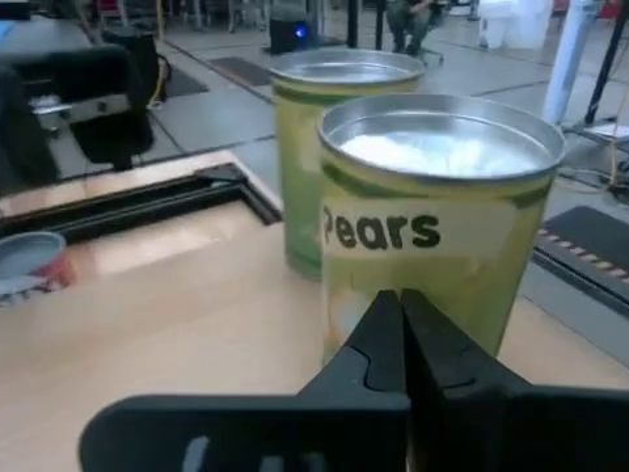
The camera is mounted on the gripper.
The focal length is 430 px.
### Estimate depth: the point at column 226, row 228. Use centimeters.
51.9 centimeters

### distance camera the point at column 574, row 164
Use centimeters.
250.5 centimeters

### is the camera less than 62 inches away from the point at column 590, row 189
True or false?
False

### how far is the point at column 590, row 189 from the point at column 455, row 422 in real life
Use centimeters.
267.6 centimeters

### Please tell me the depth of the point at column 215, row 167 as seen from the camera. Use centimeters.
61.8 centimeters

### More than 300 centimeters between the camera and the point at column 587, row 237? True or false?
False

